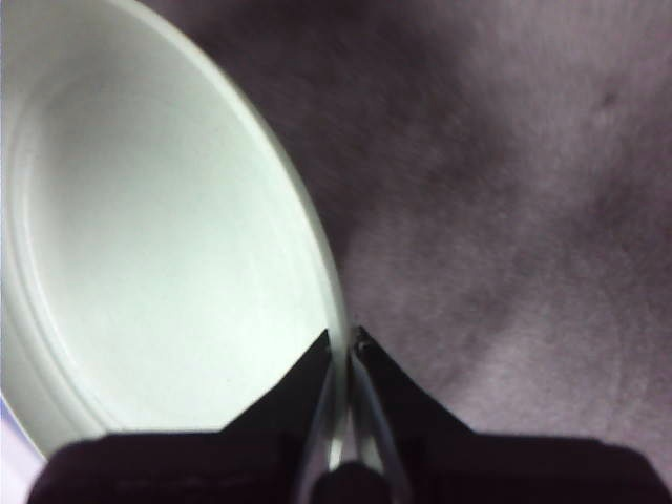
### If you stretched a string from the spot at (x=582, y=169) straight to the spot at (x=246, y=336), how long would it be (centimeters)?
about 12.2 cm

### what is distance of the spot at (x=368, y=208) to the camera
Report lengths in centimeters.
about 18.6 cm

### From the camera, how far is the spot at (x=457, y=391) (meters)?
about 0.177 m

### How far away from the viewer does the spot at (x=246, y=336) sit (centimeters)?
about 16.0 cm

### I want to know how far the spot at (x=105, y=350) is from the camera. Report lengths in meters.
about 0.199 m

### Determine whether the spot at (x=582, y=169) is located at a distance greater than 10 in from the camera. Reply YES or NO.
NO

